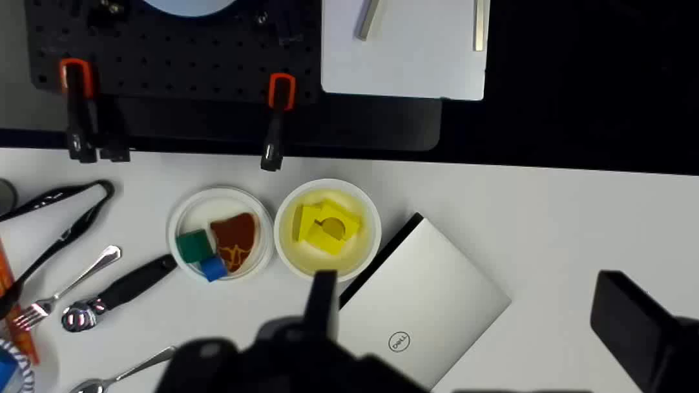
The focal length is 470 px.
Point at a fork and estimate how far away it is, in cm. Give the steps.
Location: (37, 311)
Edge pixels: (17, 326), (120, 249)
Size in pixels = √((120 − 17)² + (326 − 249)²) = 129 px
Real size ≈ 18.9 cm
Distance = focal length × real size ÷ size in pixels = 470 × 18.9 ÷ 129 = 68.9 cm
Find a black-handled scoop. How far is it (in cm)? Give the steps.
Location: (80, 315)
Edge pixels: (63, 326), (176, 264)
Size in pixels = √((176 − 63)² + (326 − 264)²) = 129 px
Real size ≈ 18.3 cm
Distance = focal length × real size ÷ size in pixels = 470 × 18.3 ÷ 129 = 66.7 cm
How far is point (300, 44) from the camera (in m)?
0.671
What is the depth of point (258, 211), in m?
0.703
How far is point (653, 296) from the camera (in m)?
0.866
